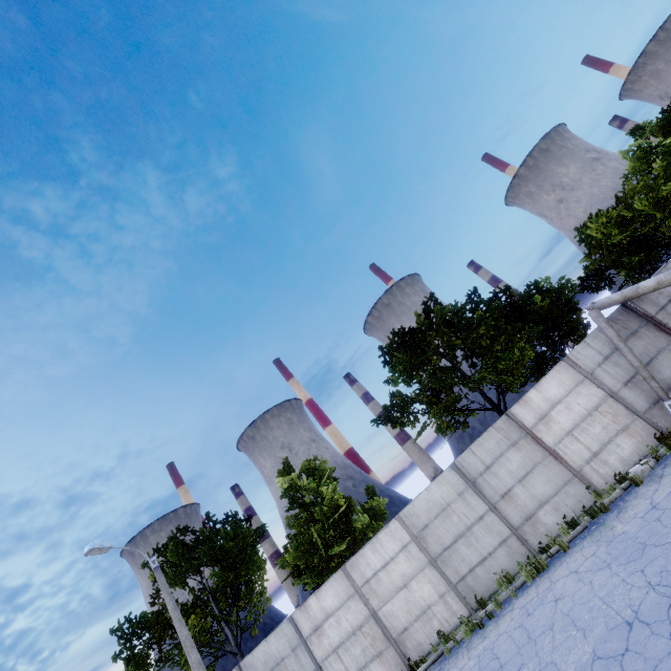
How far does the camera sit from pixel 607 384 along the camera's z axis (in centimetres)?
1187

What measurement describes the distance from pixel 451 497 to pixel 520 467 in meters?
2.72

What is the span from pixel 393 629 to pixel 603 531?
7.79 metres

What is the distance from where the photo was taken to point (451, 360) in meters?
15.8

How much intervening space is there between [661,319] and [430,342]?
314 inches

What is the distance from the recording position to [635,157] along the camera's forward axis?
26.3 m

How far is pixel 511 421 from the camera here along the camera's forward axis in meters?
12.7

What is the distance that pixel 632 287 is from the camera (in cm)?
1182

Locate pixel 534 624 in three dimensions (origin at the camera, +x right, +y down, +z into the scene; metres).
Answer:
(5.00, 7.26, 8.44)

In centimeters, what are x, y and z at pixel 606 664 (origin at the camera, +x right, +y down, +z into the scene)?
(483, 586, 598)

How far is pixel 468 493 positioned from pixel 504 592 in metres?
2.94

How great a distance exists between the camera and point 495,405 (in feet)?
53.4

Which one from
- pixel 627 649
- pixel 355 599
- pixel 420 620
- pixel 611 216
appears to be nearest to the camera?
pixel 627 649

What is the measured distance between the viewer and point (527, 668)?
738 cm

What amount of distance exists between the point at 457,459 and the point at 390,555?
4.36 m

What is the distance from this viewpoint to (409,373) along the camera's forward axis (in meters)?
15.0

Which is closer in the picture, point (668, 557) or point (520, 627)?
point (668, 557)

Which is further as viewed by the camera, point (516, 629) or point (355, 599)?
point (355, 599)

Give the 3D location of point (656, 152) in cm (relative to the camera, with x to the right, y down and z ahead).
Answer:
(2474, -1408, 2583)

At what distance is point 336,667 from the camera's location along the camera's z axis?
1218 centimetres

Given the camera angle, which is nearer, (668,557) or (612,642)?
(612,642)

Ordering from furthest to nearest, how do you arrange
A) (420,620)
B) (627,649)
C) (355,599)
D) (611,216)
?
1. (611,216)
2. (355,599)
3. (420,620)
4. (627,649)

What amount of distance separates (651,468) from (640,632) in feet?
19.5
